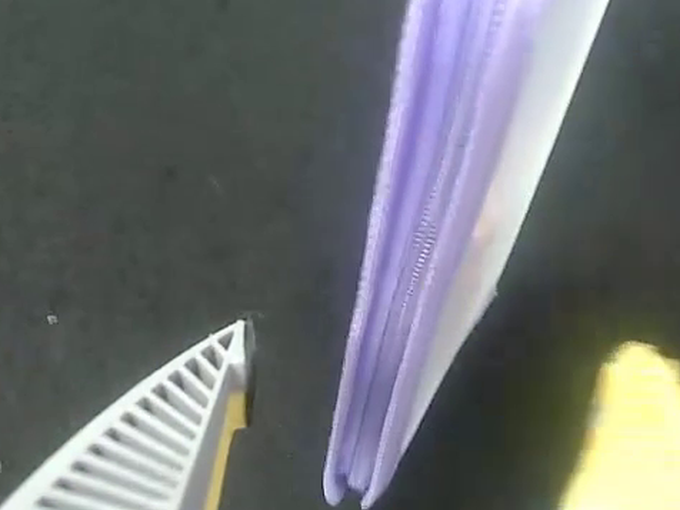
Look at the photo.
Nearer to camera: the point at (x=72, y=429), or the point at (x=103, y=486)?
Should be the point at (x=103, y=486).

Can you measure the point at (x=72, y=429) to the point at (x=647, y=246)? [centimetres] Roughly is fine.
28 cm

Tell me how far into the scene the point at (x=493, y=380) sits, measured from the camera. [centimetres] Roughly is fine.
29 cm or so.

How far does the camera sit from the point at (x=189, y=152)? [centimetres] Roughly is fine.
Roughly 33 cm from the viewpoint.

